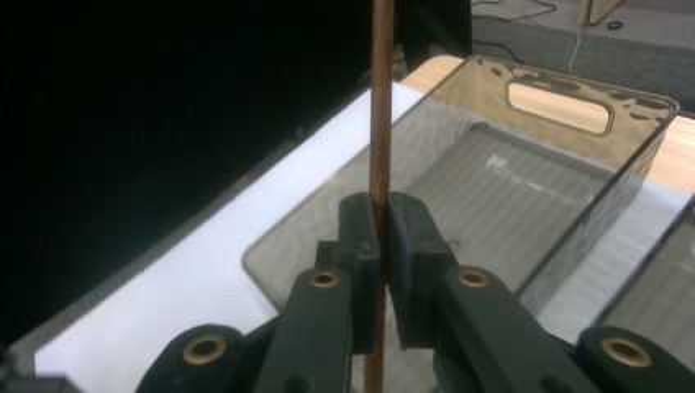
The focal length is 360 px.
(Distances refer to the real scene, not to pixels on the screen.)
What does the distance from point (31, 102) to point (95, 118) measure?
0.06 metres

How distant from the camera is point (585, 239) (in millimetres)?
222

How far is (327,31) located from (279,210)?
250mm

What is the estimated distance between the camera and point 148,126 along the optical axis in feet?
1.41

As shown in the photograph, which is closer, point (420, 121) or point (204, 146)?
point (420, 121)

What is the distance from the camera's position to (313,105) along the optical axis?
501mm

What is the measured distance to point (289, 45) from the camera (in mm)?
447

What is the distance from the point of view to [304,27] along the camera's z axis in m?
0.45

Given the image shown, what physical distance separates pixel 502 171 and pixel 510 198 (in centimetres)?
3.2

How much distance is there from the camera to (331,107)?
1.694 ft

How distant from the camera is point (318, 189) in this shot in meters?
0.27

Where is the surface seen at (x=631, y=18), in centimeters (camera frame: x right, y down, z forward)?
(109.3, -68.2, 135.9)

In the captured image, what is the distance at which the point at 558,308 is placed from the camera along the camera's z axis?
23.5 cm

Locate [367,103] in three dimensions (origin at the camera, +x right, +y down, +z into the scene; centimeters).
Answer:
(2.6, -11.5, 44.5)

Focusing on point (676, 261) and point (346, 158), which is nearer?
point (676, 261)

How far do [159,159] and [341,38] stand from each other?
0.943ft

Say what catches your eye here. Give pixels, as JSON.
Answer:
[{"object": "chopstick", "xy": [377, 123]}]

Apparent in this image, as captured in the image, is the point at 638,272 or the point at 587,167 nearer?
the point at 638,272
